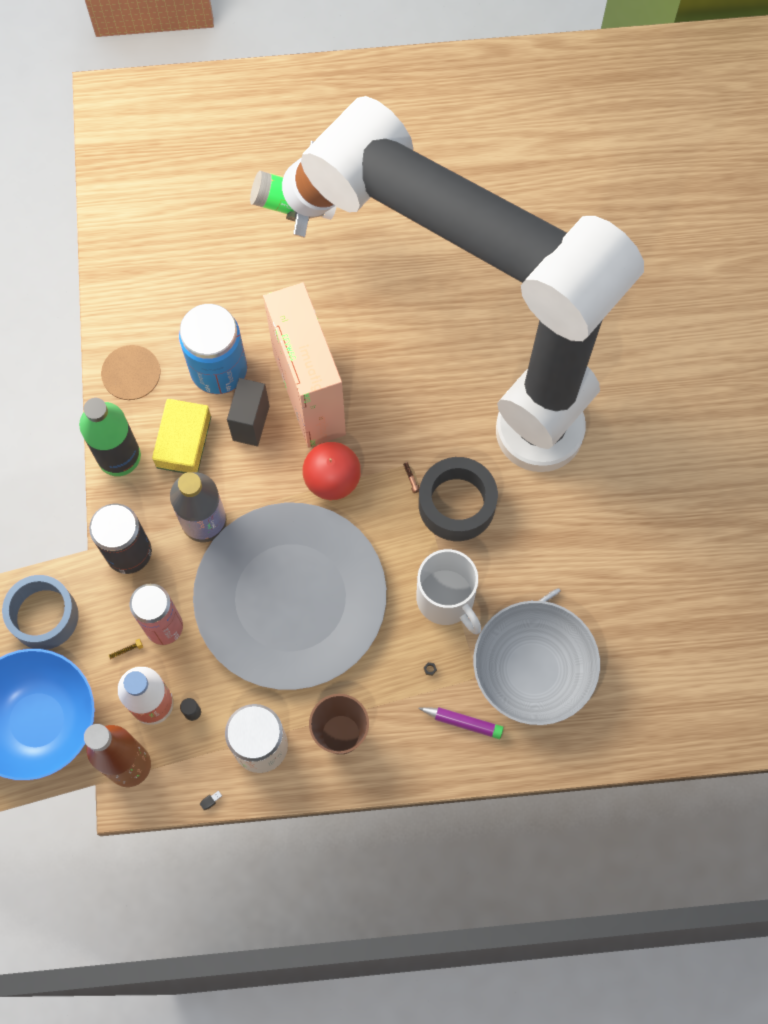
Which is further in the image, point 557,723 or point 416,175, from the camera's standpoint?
point 557,723

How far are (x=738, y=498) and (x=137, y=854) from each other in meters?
1.278

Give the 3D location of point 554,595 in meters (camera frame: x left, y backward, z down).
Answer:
(-0.237, -2.037, 0.116)

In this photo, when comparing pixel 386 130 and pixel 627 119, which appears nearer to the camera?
pixel 386 130

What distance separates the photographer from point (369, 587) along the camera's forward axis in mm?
2035

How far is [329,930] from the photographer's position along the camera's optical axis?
2.614m

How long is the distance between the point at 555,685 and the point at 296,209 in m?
0.737

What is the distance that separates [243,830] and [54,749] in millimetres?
766

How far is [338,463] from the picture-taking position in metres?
2.028

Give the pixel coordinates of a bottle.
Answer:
(109,437)

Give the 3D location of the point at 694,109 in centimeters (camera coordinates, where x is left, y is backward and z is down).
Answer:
(-48.4, -228.9, -62.8)

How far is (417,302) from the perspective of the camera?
2.187m

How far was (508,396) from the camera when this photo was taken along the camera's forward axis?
1.967 metres

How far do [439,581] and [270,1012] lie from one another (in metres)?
0.979

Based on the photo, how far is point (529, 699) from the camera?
1.995 meters

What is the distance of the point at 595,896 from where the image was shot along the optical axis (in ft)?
8.632

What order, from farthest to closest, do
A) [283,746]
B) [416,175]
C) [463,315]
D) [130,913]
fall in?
1. [130,913]
2. [463,315]
3. [283,746]
4. [416,175]

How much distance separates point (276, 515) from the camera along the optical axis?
2.065 metres
